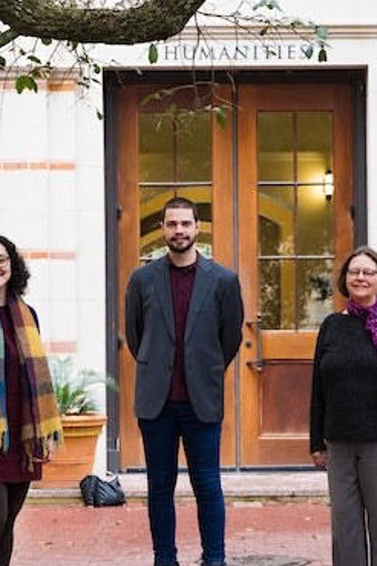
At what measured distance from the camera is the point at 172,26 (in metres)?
7.92

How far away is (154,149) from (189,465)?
5270 mm

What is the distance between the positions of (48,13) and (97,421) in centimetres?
543

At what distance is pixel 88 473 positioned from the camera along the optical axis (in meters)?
13.1

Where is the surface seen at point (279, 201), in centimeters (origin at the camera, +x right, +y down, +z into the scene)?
(74, -66, 1396)

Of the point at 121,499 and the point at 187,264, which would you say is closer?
the point at 187,264

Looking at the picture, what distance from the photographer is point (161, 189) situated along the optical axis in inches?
549

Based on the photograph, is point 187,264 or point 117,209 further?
point 117,209

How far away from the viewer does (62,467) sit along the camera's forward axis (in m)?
13.0

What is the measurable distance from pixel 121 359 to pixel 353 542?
18.9 feet

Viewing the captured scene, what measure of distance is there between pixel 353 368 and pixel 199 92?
6068 mm

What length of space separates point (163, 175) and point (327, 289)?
1613 millimetres

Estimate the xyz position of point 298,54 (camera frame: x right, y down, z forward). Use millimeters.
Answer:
(867, -1805, 13621)

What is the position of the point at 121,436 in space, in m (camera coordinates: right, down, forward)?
(-0.54, 1.23, 13.94)

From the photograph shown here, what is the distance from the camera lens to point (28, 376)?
8131mm

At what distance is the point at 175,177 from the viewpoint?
1395cm

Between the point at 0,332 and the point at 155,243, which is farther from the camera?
the point at 155,243

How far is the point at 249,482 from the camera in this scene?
13.4 m

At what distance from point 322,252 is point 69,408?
8.21ft

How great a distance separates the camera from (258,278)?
1394 centimetres

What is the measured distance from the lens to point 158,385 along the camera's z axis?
901cm
